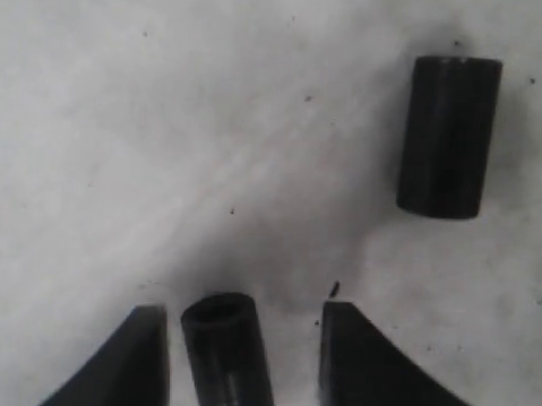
Is the sleeve at pixel 229,394 at a shallower depth than pixel 379,373? Write 1 for yes and 0 for no.

0

For pixel 186,88 and pixel 103,385, which is farther from the camera?

Probably pixel 186,88.

In this picture, how far from the camera is pixel 388,171?

About 12.5 cm from the camera.

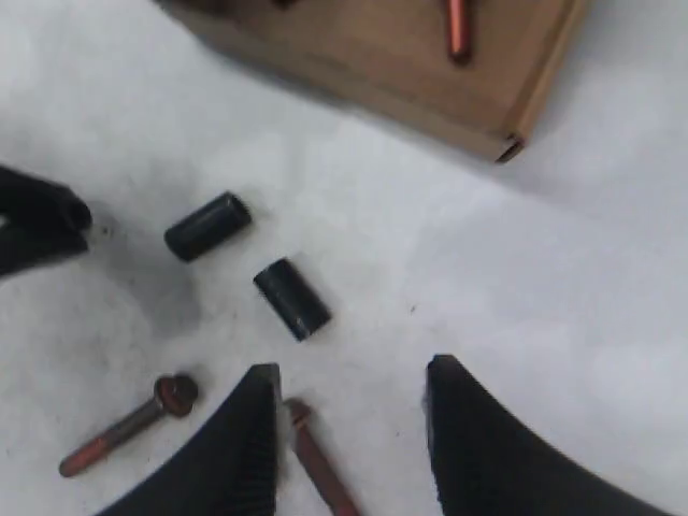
Is the cardboard box at pixel 430,75 at a shallower depth than pixel 272,412? Write 1 for yes and 0 for no.

0

In this picture, how far from the camera is pixel 156,466?

About 23.4 cm from the camera.

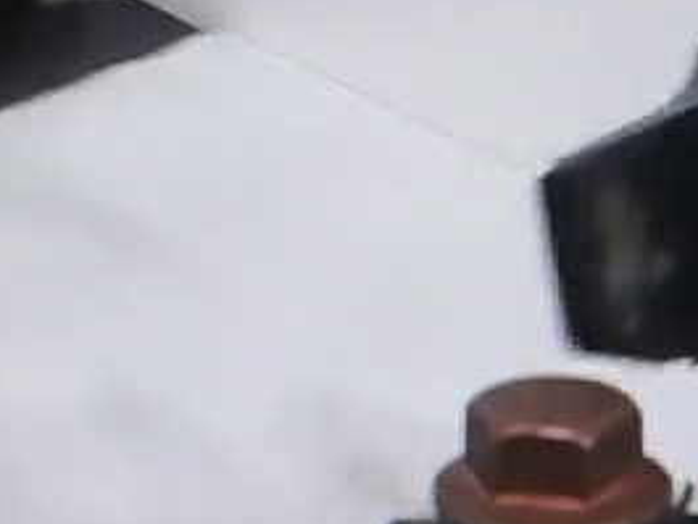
In this picture, how far from the camera is pixel 483,77?

About 71.0 cm from the camera.

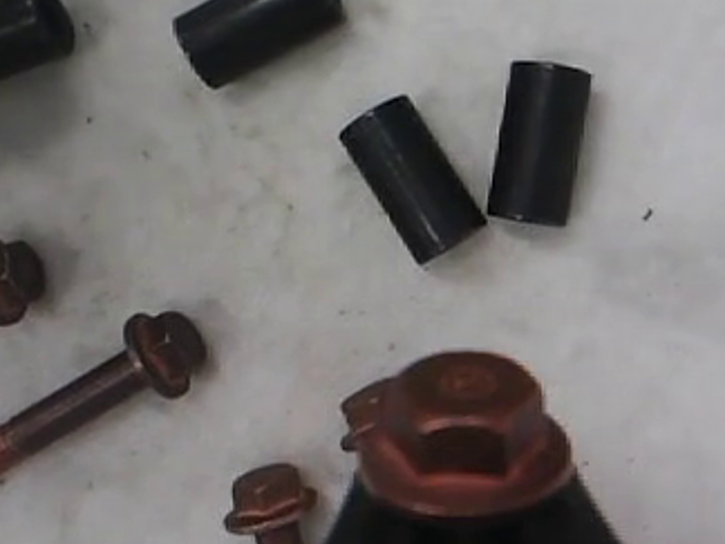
In this picture, how far from the camera is pixel 453,32?

About 24.0 cm from the camera.

